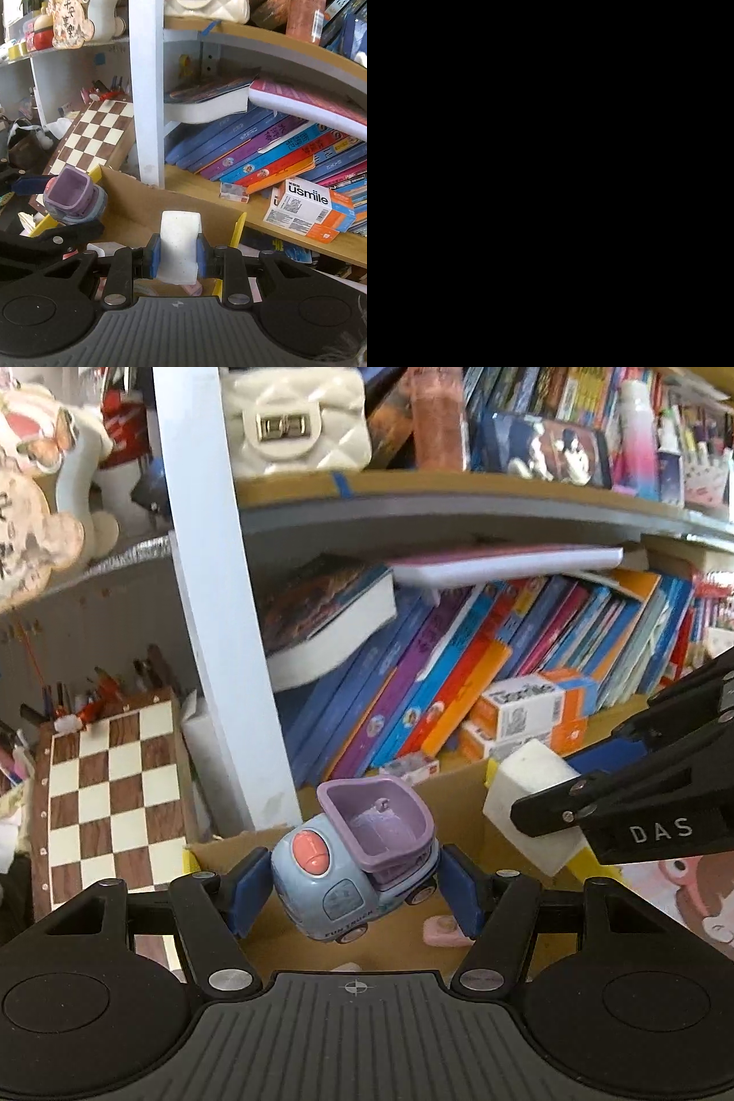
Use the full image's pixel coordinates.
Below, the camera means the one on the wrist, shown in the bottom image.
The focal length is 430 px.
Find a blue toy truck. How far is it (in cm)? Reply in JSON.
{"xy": [356, 862], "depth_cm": 11.9}
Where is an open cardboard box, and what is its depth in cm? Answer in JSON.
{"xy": [465, 790], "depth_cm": 32.4}
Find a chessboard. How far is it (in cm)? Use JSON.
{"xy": [109, 797], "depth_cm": 29.7}
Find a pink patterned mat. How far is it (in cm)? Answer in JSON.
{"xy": [701, 906], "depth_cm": 28.2}
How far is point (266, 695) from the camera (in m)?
0.28
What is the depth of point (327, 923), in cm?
12.5
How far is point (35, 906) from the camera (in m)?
0.25
